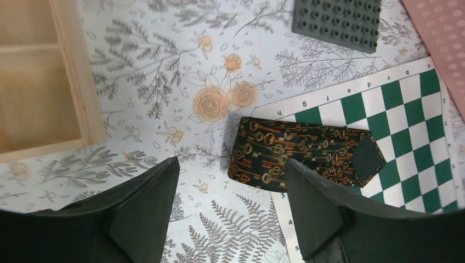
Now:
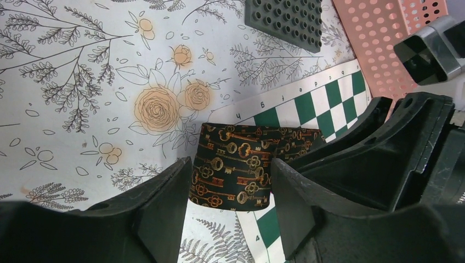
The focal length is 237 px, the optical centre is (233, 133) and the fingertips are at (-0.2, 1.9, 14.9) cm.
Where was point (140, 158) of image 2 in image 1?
[195, 140]
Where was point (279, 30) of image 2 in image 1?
[327, 35]
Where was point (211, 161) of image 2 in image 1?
[243, 146]
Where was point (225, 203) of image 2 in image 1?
[252, 181]
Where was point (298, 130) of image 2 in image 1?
[341, 129]
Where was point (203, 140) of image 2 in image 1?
[239, 129]
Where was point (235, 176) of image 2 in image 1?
[261, 160]
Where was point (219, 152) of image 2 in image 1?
[249, 139]
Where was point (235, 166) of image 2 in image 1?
[261, 152]
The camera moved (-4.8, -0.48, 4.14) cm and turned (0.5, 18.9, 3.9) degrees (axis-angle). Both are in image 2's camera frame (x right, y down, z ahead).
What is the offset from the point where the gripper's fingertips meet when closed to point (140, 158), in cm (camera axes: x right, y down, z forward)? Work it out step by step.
Match in image 1: (195, 140)
Lens distortion: small
With the camera's turn undone = (195, 140) rotated by (-0.5, -18.9, -3.9) degrees = (108, 149)
Shift in x = 108 - 140 = -32 px
Pixels from centre = 108 - 233 = -125 px
Depth = (focal length * move right - pixels from centre * move ahead) / shift = (237 * (-4.8) - (-125) * 4.14) / (-32) = (-1137.6 - (-517.5)) / (-32) = -620.1 / (-32) = 19.4 cm
Right of the camera = (x - centre x) * depth / focal length = (140 - 233) * 19.4 / 237 = -7.6 cm
Down from the camera = (y - centre y) * depth / focal length = (158 - 133) * 19.4 / 237 = 2.0 cm
Offset = (right, down, depth) - fingertips = (-7.6, 2.0, 19.4) - (-0.2, 1.9, 14.9) = (-7.4, 0.1, 4.5) cm
Between the fingers? no
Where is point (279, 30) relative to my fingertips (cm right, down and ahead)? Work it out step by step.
Match in image 1: (327, 35)
Lens distortion: small
With the camera's turn undone = (327, 35) rotated by (-0.5, -18.9, -3.9) degrees = (238, 41)
Shift in x = 238 - 279 = -41 px
Pixels from centre = 238 - 233 = 5 px
Depth = (focal length * move right - pixels from centre * move ahead) / shift = (237 * (-4.8) - 5 * 4.14) / (-41) = (-1137.6 - 20.7) / (-41) = -1158.3 / (-41) = 28.3 cm
Right of the camera = (x - centre x) * depth / focal length = (279 - 233) * 28.3 / 237 = 5.5 cm
Down from the camera = (y - centre y) * depth / focal length = (30 - 133) * 28.3 / 237 = -12.3 cm
Offset = (right, down, depth) - fingertips = (5.5, -12.3, 28.3) - (-0.2, 1.9, 14.9) = (5.7, -14.2, 13.4) cm
Between the fingers? no
